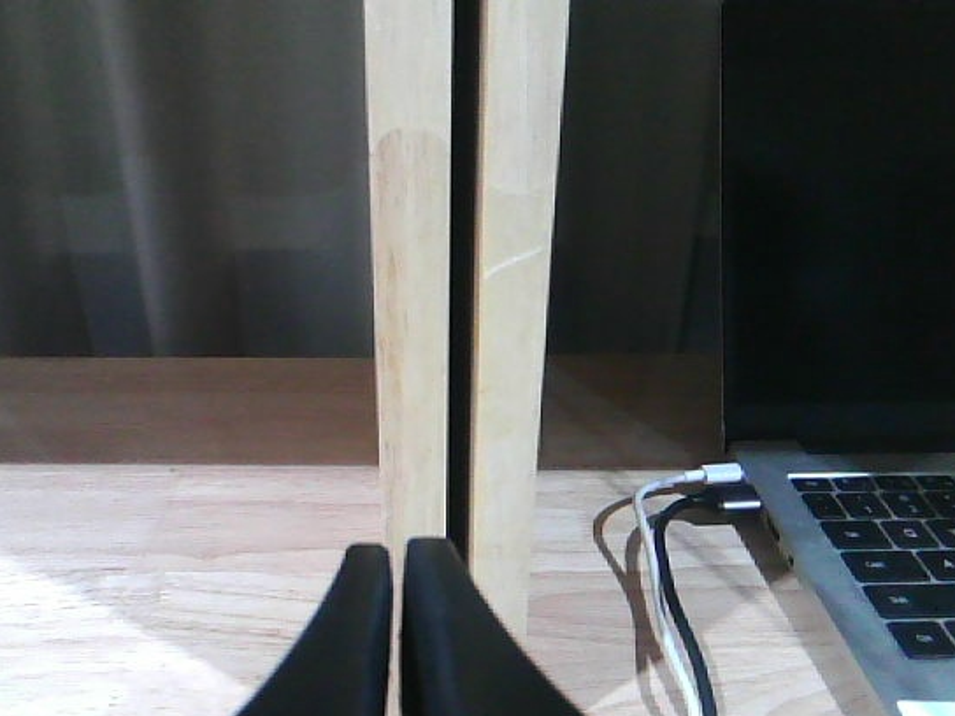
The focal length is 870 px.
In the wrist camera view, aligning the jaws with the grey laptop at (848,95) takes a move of 21.2 cm right and 4.8 cm up.
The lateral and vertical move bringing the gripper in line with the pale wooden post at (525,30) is 2.8 cm right and 7.4 cm up.
